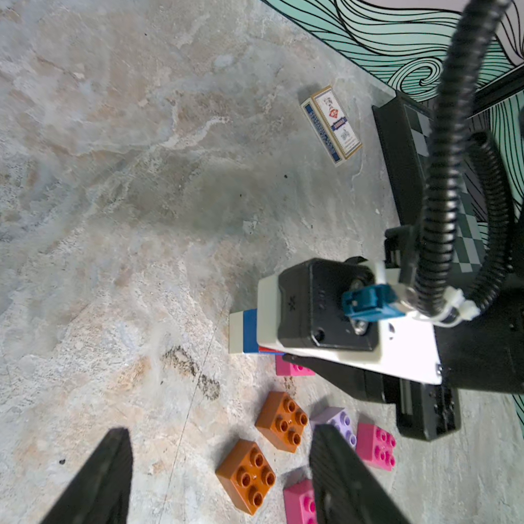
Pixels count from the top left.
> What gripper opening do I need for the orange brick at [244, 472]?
3.5 cm
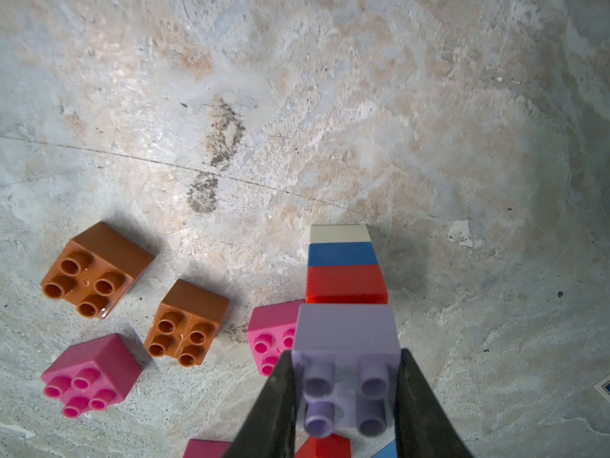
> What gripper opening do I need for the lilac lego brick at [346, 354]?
3.0 cm
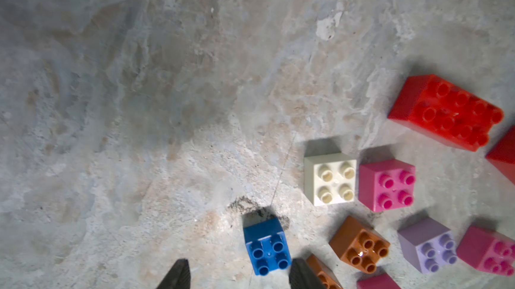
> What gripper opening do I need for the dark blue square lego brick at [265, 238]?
3.1 cm
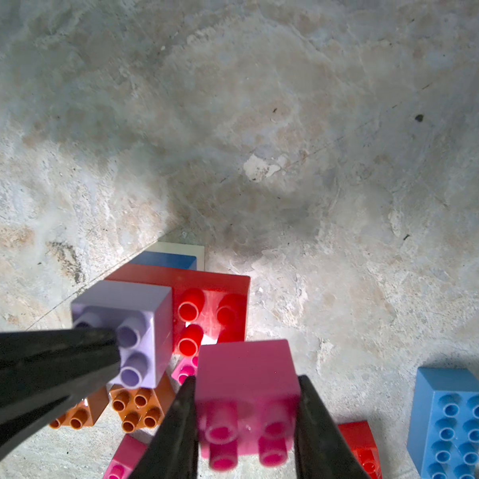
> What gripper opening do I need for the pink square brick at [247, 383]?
3.1 cm
